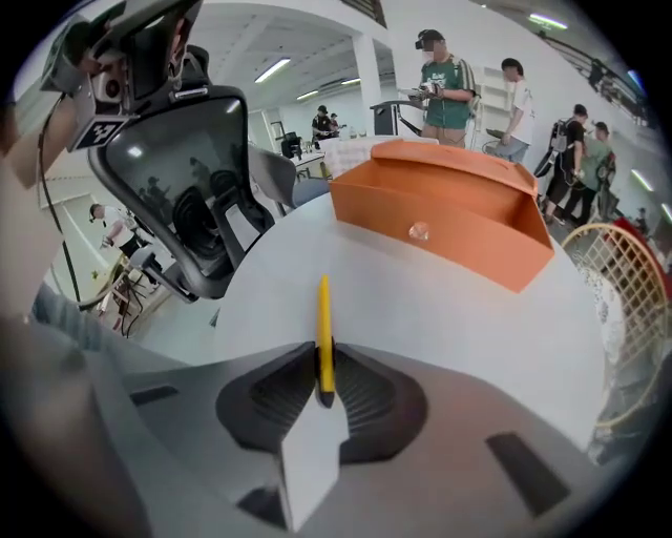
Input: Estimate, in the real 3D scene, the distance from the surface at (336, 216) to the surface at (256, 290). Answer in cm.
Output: about 14.6 cm
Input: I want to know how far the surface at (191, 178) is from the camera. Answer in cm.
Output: about 35.4 cm
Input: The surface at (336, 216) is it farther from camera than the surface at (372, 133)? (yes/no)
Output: no
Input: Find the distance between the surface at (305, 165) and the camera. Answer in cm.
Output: about 164.8 cm
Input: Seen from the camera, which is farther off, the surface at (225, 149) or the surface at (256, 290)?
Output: the surface at (225, 149)
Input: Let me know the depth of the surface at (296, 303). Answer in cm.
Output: about 14.8 cm
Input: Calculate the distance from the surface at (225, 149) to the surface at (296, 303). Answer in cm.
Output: about 60.5 cm
